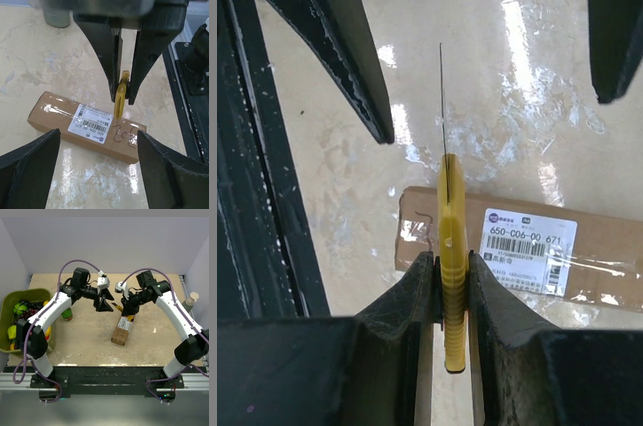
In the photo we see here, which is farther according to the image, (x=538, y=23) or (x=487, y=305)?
(x=538, y=23)

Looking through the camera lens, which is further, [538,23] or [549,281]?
[538,23]

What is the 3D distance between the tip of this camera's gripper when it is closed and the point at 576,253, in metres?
0.170

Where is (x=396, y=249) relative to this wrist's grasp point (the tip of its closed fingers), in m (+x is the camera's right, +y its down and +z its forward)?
(-0.038, 0.013, 0.164)

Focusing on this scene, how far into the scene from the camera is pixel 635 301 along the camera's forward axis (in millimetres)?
268

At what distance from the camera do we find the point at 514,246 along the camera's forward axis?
0.946 feet

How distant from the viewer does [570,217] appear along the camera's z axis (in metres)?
0.277

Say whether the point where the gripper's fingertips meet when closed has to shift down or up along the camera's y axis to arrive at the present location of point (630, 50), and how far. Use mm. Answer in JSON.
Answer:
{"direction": "up", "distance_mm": 63}

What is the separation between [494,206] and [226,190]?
0.328m

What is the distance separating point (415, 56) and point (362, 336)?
37.6 centimetres

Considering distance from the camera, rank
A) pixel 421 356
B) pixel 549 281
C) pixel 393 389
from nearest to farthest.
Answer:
pixel 393 389 < pixel 421 356 < pixel 549 281

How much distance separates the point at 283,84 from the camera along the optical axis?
411 mm

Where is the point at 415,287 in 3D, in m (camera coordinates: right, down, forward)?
(-0.004, 0.022, 0.103)

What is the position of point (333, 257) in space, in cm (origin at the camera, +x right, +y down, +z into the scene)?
(-11.0, 5.2, 40.8)

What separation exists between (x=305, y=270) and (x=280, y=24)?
0.929 ft

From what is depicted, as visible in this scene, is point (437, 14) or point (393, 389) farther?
point (437, 14)

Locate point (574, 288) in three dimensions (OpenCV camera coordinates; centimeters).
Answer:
(12.0, 6.3, 27.9)

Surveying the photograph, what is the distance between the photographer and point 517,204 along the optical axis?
29.3cm

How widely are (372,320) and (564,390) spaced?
0.056 metres

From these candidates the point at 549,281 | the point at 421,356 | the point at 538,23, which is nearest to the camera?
the point at 421,356

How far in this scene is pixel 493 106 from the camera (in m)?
0.355

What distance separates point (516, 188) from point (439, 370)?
0.217 meters

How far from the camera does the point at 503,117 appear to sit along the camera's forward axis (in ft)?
1.159

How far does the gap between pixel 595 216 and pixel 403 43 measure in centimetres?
26.5

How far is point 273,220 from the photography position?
0.420 metres

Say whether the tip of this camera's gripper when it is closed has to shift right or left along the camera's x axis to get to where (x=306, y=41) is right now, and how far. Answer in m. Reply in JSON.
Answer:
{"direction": "left", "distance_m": 0.038}

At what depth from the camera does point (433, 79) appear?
36.9 cm
